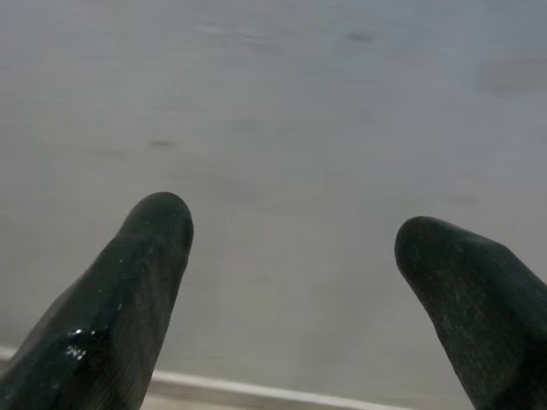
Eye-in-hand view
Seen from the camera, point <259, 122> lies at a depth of 387 mm.
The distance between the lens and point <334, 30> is 327 mm.
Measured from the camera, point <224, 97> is 371 mm away.
